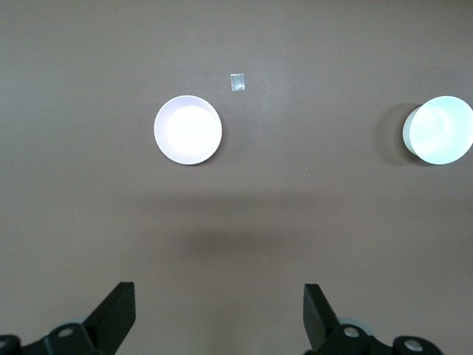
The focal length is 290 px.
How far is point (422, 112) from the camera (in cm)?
52.7
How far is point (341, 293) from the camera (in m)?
0.593
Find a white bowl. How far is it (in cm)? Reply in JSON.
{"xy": [188, 125], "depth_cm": 53.8}
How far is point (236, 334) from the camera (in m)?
0.611
